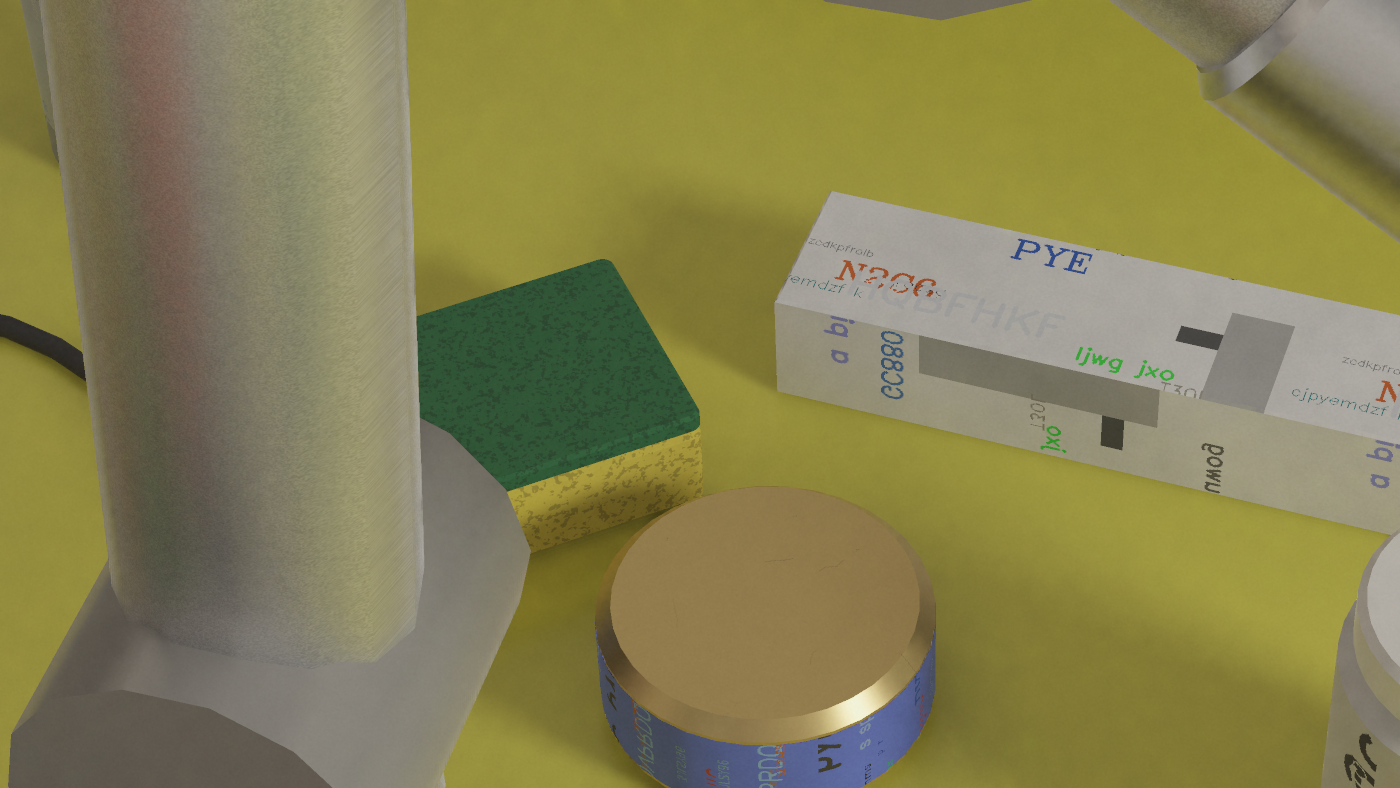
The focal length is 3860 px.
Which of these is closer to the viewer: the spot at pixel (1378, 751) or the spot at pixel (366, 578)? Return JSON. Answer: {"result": "spot at pixel (366, 578)"}
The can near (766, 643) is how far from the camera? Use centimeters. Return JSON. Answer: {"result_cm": 94.8}
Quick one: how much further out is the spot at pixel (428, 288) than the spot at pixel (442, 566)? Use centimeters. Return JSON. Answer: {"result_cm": 32.0}
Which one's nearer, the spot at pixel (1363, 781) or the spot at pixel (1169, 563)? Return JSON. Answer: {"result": "spot at pixel (1363, 781)"}
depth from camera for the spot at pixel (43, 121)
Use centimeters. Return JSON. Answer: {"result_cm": 114.8}
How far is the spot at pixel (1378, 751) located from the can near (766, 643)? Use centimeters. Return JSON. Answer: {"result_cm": 16.3}
